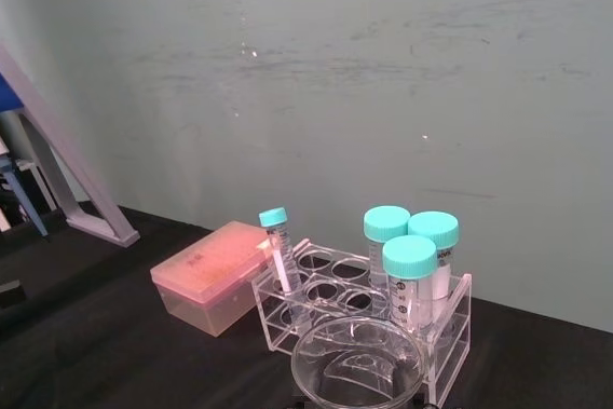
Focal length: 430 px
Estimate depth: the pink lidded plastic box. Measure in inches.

Around 15.3 inches.

